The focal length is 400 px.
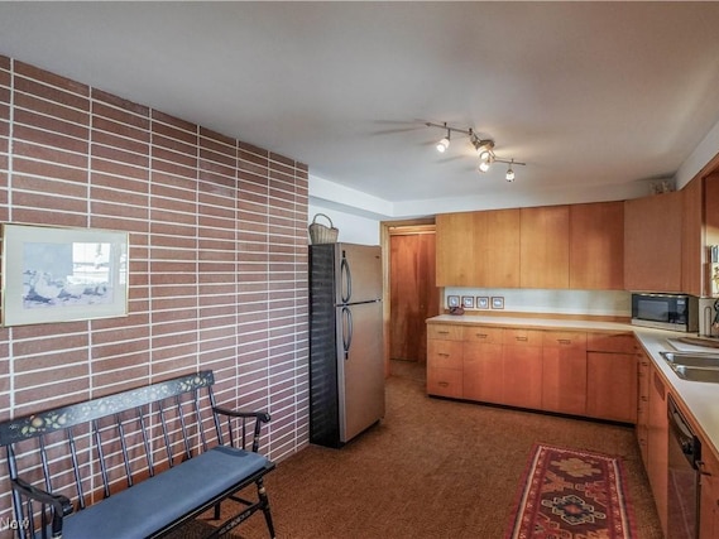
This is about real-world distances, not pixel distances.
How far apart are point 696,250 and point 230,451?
324 cm

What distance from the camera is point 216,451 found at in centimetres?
222

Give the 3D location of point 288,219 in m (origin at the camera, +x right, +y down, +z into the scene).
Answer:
(-0.56, -0.40, 3.18)

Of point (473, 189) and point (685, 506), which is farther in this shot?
point (473, 189)

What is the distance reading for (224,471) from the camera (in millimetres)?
2000

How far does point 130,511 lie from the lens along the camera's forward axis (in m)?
1.66

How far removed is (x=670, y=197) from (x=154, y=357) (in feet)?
12.9

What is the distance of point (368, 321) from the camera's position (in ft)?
11.6

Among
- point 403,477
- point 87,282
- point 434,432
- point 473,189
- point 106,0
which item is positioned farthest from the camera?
point 473,189

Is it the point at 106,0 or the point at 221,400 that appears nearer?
the point at 106,0

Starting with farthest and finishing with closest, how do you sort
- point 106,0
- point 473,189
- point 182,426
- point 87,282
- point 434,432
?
point 473,189 > point 434,432 > point 182,426 > point 87,282 > point 106,0

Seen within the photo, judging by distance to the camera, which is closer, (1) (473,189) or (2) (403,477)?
(2) (403,477)

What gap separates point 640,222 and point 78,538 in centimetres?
429

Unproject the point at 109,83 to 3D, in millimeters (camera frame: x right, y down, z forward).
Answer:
(-1178, -875, 1904)

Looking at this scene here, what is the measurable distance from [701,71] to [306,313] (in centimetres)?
281

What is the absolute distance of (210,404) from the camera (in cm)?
247

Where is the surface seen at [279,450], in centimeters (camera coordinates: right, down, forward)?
(-61, 138, 307)

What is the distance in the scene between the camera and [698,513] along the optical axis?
4.85 feet

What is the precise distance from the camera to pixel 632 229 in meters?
3.58

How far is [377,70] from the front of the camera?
172 cm

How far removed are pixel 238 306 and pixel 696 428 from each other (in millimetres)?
2434

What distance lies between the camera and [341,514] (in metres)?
2.38

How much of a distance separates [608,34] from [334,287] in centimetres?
231
